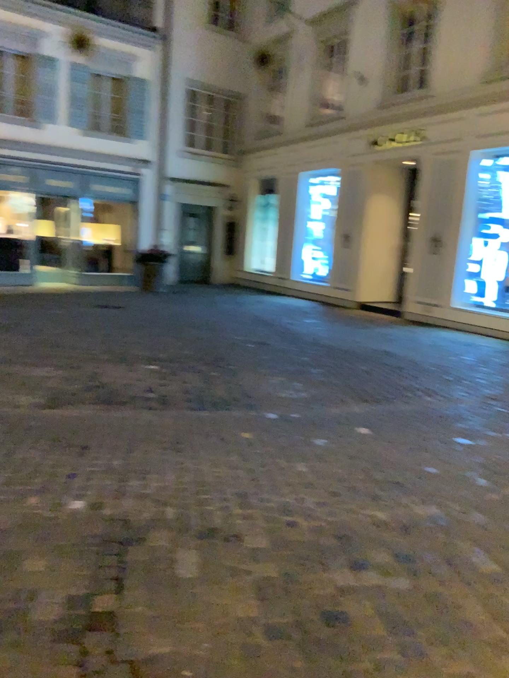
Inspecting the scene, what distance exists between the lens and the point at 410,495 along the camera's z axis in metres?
3.04

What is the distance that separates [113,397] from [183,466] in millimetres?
1519

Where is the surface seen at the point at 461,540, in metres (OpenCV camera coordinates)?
(0.95, 0.96, 2.59)

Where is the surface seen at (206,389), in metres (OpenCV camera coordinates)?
(-0.41, 0.51, 4.98)

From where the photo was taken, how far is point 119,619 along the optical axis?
1.97m

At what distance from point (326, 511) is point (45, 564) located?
1.32 metres

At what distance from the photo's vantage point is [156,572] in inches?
88.1

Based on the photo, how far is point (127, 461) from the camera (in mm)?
3297

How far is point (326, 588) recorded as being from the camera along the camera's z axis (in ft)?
7.21

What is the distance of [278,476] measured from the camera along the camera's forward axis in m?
3.20

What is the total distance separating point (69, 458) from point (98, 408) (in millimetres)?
1010

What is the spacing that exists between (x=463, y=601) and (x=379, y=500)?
830 mm

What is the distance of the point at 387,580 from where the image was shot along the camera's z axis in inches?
88.9

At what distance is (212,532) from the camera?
2.54m

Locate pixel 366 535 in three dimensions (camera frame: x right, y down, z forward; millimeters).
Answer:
(517, 937, 2594)

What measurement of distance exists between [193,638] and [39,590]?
62 centimetres

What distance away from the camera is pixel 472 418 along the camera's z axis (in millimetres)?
4398
